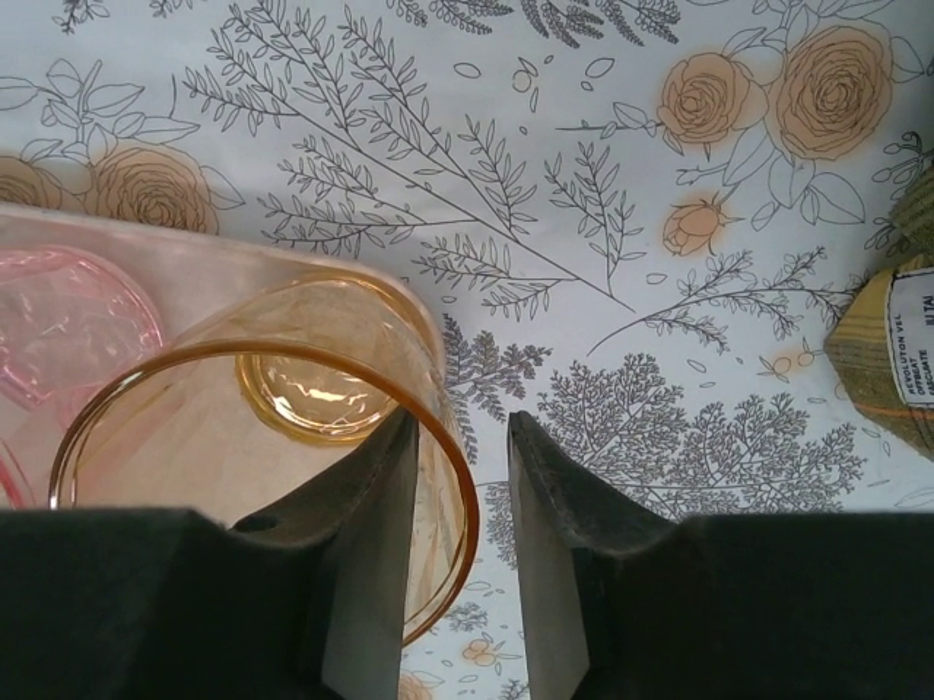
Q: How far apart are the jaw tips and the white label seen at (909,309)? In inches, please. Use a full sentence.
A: Measured at the fingertips, my distance to the white label seen at (909,309) is 5.6 inches.
